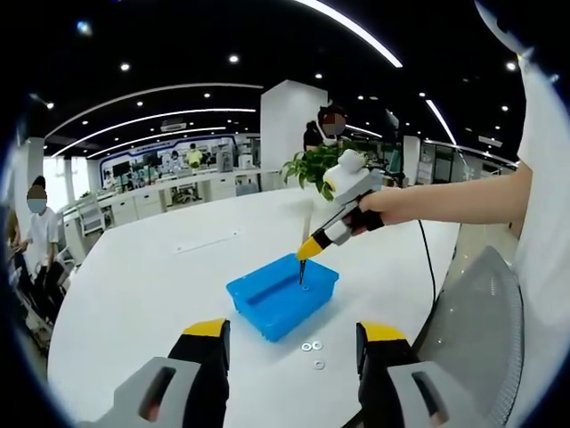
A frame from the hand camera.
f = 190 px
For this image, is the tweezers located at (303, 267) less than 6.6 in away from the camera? No.
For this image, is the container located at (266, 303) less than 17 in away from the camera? Yes.
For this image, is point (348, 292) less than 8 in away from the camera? No.
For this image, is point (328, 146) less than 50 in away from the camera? Yes.
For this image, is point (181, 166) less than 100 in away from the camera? No.
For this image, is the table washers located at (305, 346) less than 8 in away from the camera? No.
